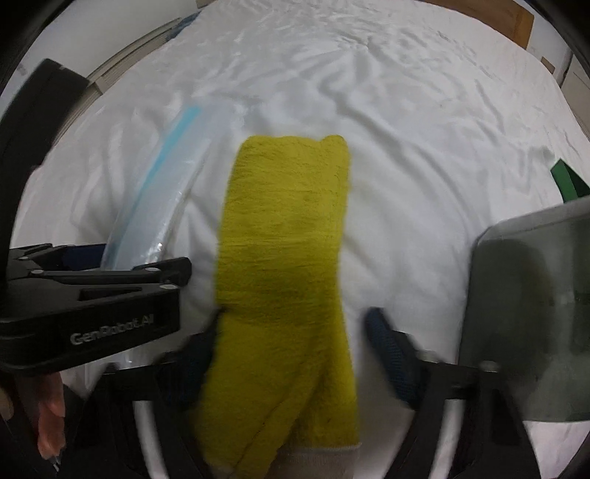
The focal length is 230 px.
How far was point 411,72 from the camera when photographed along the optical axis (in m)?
0.14

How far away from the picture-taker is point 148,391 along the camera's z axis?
5.6 centimetres

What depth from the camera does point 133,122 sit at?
0.14 meters

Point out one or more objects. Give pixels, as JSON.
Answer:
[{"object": "grey panel", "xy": [527, 313]}, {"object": "green strip", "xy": [568, 181]}, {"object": "towel", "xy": [288, 258]}, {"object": "bag", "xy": [166, 192]}]

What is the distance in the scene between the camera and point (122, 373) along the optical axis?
0.178 feet

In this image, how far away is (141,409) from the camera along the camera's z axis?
0.161 feet

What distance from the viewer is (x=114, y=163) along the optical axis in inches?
5.30

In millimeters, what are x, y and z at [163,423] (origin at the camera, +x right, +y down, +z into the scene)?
(-45, 56, 49)

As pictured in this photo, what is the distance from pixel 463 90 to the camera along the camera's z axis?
136mm

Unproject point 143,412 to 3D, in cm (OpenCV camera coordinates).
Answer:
(-5.3, 5.3, 4.9)

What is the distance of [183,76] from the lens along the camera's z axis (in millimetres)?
152
